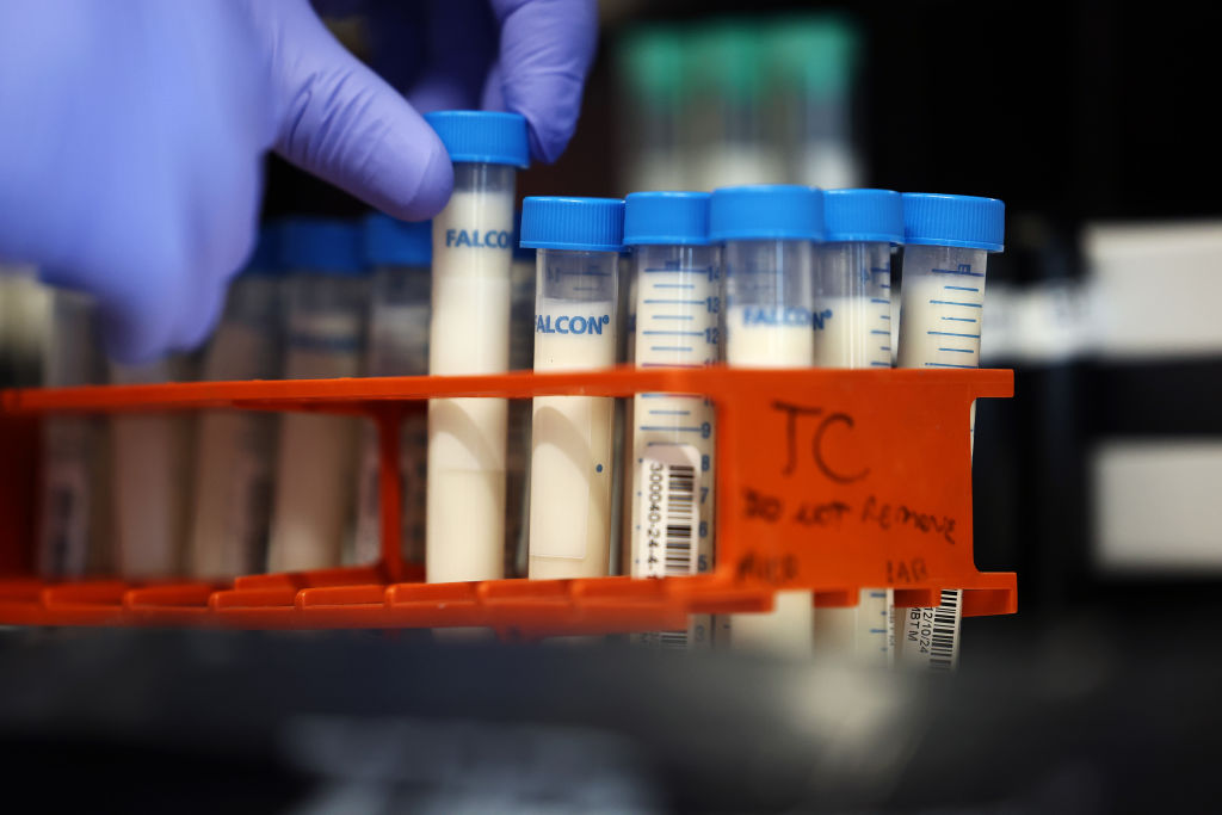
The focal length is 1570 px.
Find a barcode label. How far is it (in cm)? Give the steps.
Location: (668, 511)
Endpoints: (666, 574), (671, 445)
Apparent size = √((671 − 666)² + (574 − 445)²) = 129 px
True size ≈ 2.6 cm
Distance from the camera = focal length × true size ÷ apparent size = 1570 × 2.6 ÷ 129 = 31.6 cm
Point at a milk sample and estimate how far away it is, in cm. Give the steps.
Location: (936, 349)
Endpoints: (929, 664), (944, 249)
Apparent size = √((944 − 929)² + (664 − 249)²) = 415 px
True size ≈ 8.7 cm
Distance from the camera = focal length × true size ÷ apparent size = 1570 × 8.7 ÷ 415 = 32.9 cm
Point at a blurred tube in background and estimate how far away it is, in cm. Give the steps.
Location: (319, 358)
Endpoints: (307, 568), (328, 221)
Apparent size = √((328 − 307)² + (568 − 221)²) = 348 px
True size ≈ 8.8 cm
Distance from the camera = focal length × true size ÷ apparent size = 1570 × 8.8 ÷ 348 = 39.7 cm
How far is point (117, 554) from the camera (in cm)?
42.3
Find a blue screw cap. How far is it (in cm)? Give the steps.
Location: (766, 212)
Endpoints: (709, 214), (822, 212)
Apparent size = √((822 − 709)² + (214 − 212)²) = 113 px
True size ≈ 2.2 cm
Distance from the camera = focal length × true size ÷ apparent size = 1570 × 2.2 ÷ 113 = 30.6 cm
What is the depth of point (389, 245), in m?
0.375
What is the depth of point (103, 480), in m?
0.433
